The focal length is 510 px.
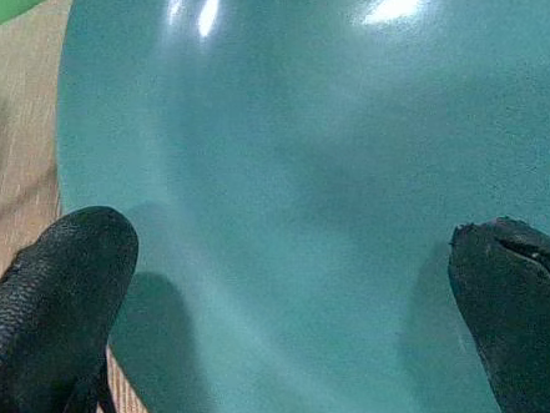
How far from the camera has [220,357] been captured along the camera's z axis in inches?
4.12

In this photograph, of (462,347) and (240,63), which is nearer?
(462,347)

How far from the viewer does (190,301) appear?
0.11m

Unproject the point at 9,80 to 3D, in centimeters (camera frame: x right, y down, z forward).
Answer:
(-14.2, -6.7, 26.2)

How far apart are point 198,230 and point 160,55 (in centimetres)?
5.7

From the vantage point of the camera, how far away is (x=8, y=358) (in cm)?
5.9

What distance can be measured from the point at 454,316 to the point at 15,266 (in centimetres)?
8.1

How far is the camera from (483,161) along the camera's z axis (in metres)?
0.11

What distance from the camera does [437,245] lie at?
0.11 meters

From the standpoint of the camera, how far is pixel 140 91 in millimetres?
143

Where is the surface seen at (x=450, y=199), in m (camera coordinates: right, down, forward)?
(0.038, -0.002, 0.111)

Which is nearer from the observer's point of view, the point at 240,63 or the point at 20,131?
the point at 240,63

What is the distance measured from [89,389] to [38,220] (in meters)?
0.13

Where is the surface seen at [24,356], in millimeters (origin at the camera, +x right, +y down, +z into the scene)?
(-31, 18, 61)

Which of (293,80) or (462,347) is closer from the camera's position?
(462,347)

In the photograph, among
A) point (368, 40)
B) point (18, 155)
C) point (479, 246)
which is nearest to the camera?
point (479, 246)

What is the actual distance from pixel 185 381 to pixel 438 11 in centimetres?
10.5

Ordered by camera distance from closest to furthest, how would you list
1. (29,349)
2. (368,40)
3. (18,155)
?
(29,349) → (368,40) → (18,155)

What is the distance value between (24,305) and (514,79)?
0.355ft

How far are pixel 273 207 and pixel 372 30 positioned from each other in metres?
0.05

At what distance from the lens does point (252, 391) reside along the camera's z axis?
100 millimetres

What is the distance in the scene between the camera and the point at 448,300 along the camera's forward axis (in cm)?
10.5

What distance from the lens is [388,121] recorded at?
0.12m
